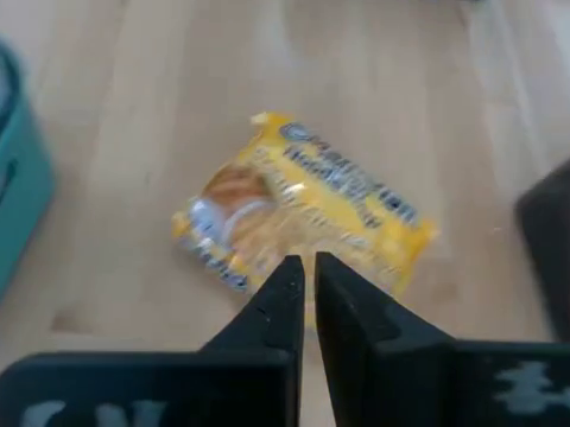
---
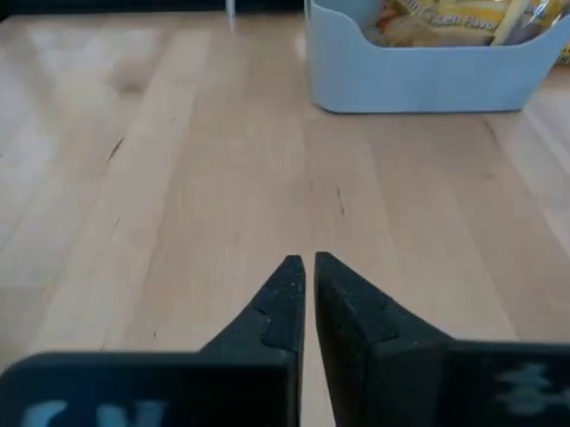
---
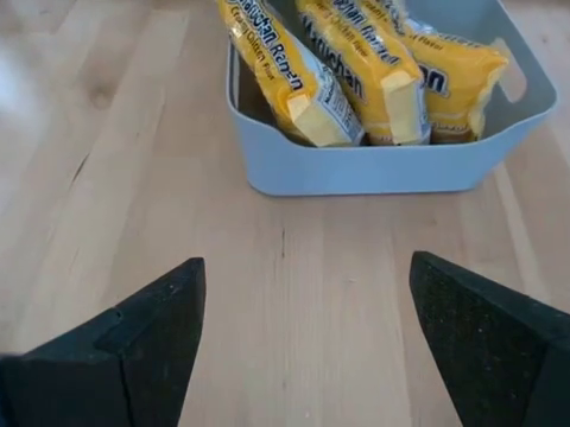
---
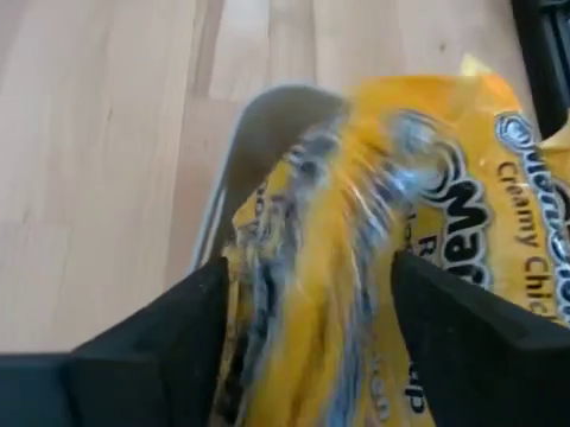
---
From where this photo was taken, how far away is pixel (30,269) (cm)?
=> 17.0
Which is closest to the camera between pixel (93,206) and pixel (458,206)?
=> pixel (458,206)
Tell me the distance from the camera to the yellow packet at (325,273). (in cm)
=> 10.1
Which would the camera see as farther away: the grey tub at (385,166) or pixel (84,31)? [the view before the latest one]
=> pixel (84,31)
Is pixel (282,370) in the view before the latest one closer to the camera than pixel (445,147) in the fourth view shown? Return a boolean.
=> false
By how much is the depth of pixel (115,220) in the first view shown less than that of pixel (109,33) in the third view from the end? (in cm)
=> 22.0
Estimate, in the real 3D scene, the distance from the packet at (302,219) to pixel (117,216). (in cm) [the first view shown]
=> 11.0
